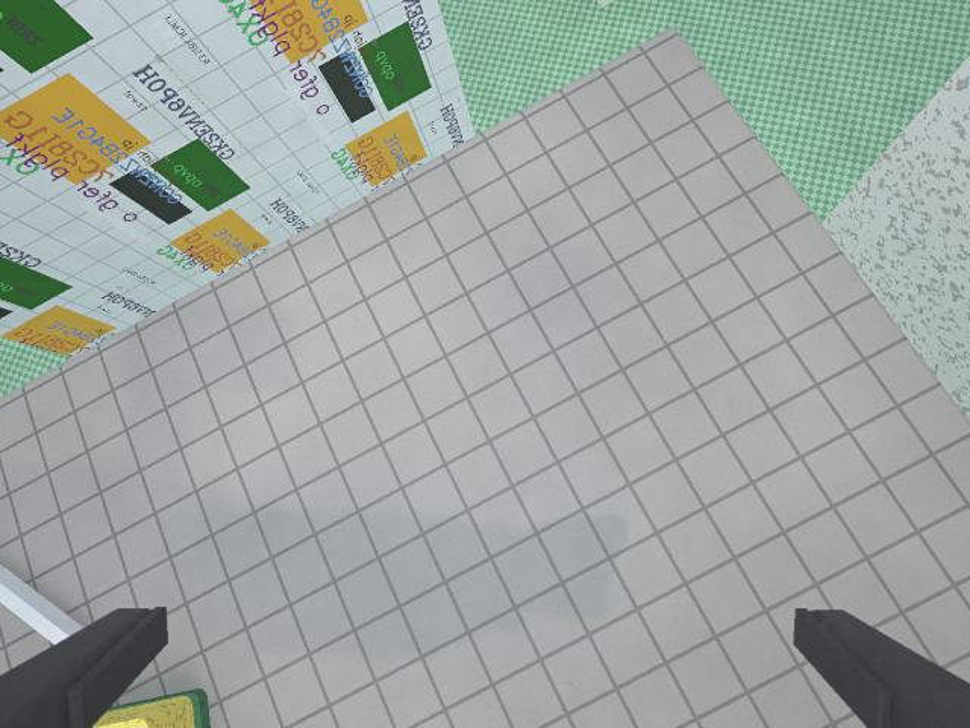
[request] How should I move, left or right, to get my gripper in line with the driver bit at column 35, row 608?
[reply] left
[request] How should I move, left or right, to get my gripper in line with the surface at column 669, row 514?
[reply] right
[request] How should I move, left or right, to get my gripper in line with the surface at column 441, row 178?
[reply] left
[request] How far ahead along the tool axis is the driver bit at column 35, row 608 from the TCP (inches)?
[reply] about 2.9 inches
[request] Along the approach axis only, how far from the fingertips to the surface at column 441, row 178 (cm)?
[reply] about 10.6 centimeters
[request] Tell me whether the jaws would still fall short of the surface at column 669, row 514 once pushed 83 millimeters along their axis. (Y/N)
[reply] N
